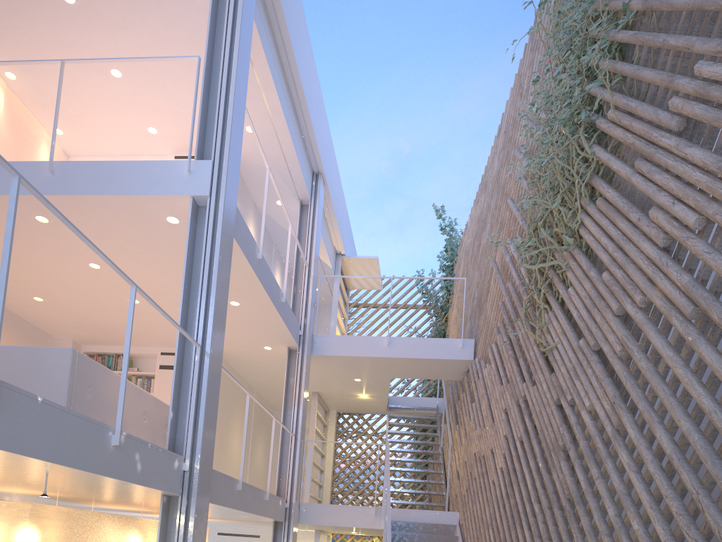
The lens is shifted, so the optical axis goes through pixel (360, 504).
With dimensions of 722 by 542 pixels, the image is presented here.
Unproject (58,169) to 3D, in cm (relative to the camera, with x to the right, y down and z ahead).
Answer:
(-138, -153, 264)

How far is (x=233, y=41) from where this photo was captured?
264 cm

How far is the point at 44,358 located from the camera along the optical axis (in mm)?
2213

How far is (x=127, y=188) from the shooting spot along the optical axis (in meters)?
2.60

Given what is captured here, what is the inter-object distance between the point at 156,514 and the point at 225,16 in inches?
122

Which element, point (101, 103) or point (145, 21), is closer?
point (145, 21)

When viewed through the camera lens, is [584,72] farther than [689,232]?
Yes

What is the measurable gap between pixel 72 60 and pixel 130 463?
6.75ft

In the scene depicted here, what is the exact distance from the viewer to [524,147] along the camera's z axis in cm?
277

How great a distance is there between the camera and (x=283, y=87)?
3594 millimetres

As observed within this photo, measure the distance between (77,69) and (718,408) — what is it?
13.1 ft

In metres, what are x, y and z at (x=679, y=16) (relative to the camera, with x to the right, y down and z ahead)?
(0.91, -1.39, 1.65)

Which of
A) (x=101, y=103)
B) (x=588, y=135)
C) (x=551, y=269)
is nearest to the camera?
(x=588, y=135)

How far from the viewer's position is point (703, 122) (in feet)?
4.87

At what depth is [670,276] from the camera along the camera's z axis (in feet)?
4.77

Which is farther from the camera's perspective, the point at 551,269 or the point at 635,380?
the point at 551,269

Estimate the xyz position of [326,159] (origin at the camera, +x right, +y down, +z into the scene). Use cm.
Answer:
(-27, -269, 453)

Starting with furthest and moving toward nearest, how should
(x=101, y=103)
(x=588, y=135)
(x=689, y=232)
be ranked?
(x=101, y=103)
(x=588, y=135)
(x=689, y=232)

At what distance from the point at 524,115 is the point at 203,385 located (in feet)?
5.25

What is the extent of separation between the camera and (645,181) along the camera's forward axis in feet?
5.37

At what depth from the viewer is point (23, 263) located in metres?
3.33

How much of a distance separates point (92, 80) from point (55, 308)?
54.6 inches

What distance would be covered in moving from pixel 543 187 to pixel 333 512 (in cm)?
261
